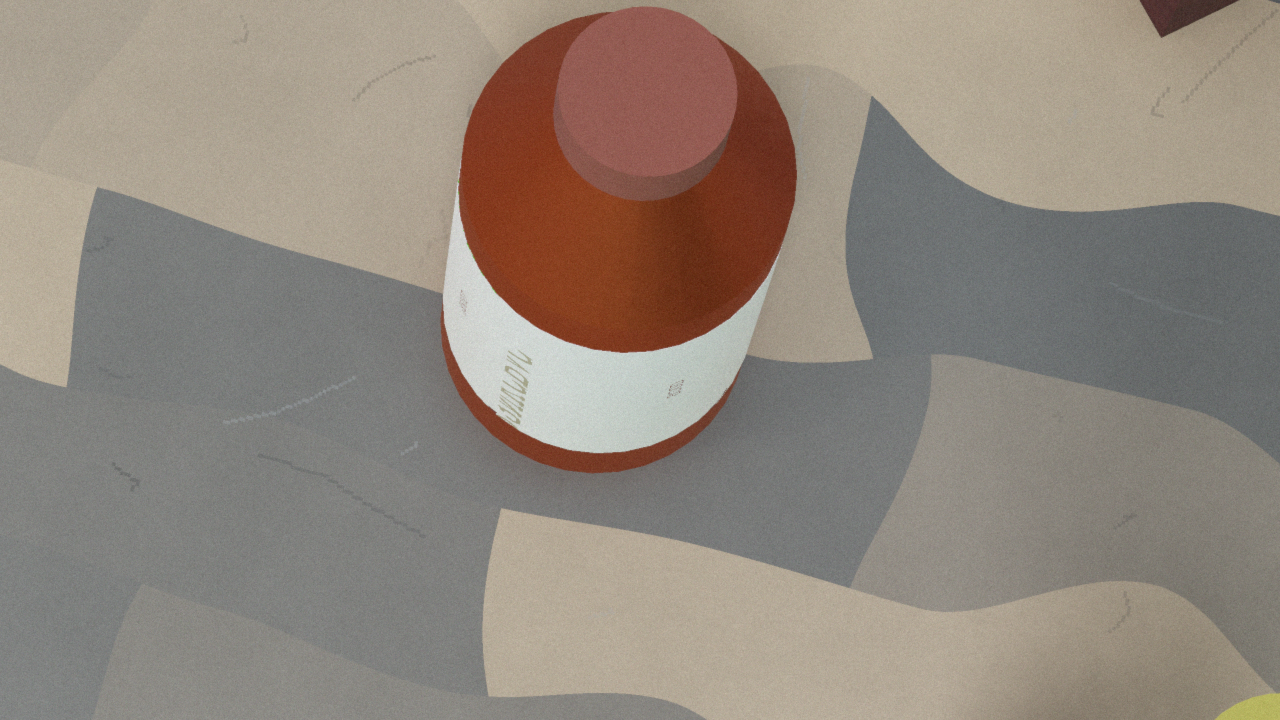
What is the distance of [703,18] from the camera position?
40.63 inches

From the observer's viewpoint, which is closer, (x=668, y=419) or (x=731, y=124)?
(x=731, y=124)

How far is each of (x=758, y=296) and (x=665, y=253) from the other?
0.133ft

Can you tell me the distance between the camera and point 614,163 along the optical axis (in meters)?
0.878

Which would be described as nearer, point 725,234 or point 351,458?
point 725,234

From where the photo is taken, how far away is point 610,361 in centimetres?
93.2

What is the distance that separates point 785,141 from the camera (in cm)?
92.2

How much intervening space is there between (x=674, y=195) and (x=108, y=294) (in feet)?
0.521

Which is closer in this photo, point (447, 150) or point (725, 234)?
point (725, 234)

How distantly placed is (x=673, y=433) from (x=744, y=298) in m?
0.071

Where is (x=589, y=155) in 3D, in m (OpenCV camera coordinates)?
(-0.008, -0.034, 0.879)

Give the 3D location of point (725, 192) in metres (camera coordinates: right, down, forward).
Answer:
(0.015, -0.029, 0.903)

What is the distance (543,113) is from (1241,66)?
192mm

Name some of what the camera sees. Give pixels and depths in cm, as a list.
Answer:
- bottle [613, 238]: 90.0 cm

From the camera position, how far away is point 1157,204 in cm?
102.8

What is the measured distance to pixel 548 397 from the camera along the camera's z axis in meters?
0.962

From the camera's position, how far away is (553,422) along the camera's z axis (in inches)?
38.42

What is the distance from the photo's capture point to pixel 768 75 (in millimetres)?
1030
